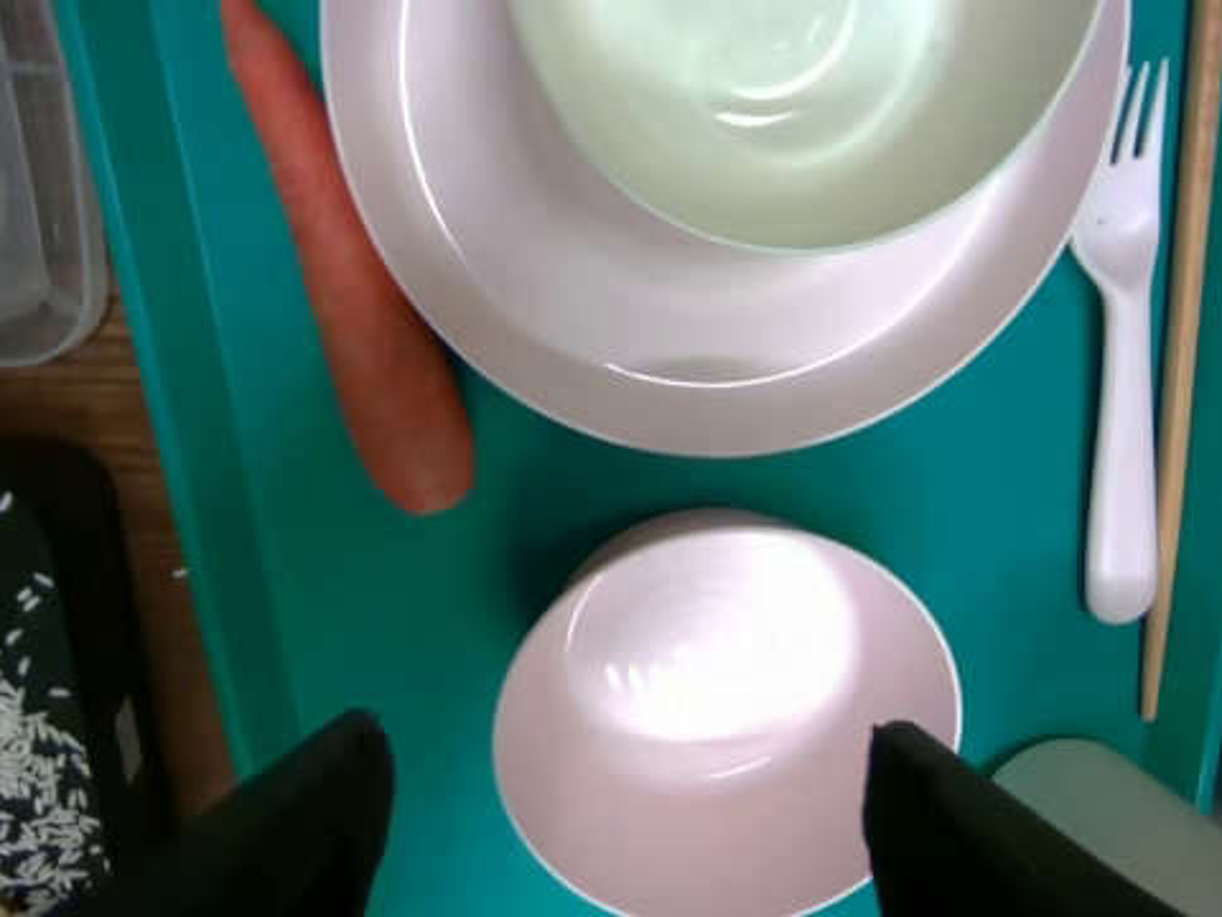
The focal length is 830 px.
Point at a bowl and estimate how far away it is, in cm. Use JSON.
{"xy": [795, 123], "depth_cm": 20.7}
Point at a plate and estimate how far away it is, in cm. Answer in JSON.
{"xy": [698, 347], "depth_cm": 22.2}
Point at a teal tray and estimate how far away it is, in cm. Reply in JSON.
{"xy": [370, 607], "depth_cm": 24.5}
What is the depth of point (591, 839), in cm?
23.0
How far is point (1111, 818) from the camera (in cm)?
23.0
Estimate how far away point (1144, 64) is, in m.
0.210
